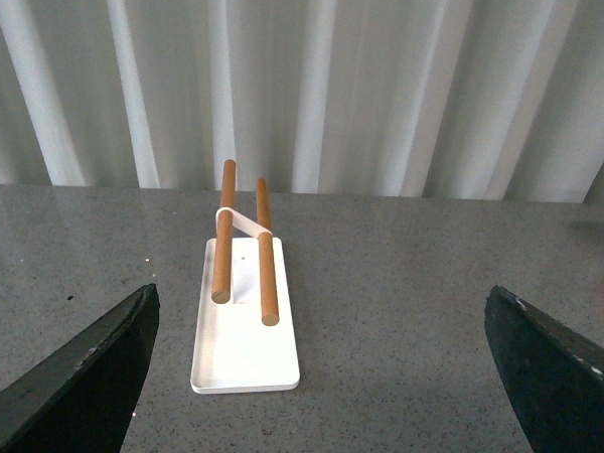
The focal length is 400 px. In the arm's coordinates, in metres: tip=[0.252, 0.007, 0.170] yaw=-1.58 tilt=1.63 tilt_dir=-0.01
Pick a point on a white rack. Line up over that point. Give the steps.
White rack: at (245, 322)
Where the gripper would land: below the picture
Gap right in the picture ≈ -0.043 m
Gap up in the picture ≈ 0.276 m
Picture right, in the arm's axes = (cos(yaw), sin(yaw)) = (cos(-1.58), sin(-1.58)) = (-0.009, -1.000)
Picture up, in the arm's axes = (-sin(yaw), cos(yaw)) = (1.000, -0.009)
Move = gap right · picture right + gap up · picture up = -0.043 · (-0.009, -1.000) + 0.276 · (1.000, -0.009) = (0.276, 0.041) m
Target = tip + move = (0.252, 0.007) + (0.276, 0.041) = (0.528, 0.048) m
Length of the move = √(0.276² + 0.041²) = 0.279 m
Lined up to begin with (within 0.02 m)? 0.279 ≥ 0.02, so no
